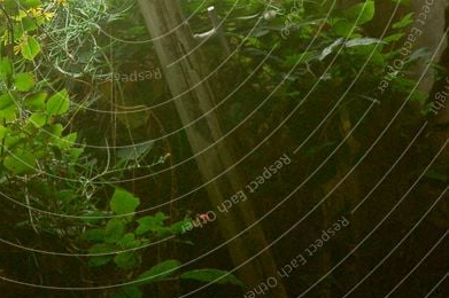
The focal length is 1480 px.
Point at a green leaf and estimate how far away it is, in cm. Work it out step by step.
Location: (211, 276)
Opposite edges: (183, 273), (242, 283)
Span in the image = √((242 − 183)² + (283 − 273)²) = 60 px
Actual span ≈ 9.1 cm
Depth = focal length × actual span / span in the image = 1480 × 9.1 / 60 = 224.5 cm
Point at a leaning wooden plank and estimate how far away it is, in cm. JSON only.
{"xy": [176, 47], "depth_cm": 229.2}
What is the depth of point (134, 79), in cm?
233.2
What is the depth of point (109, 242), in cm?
221.0
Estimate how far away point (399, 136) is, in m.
2.35
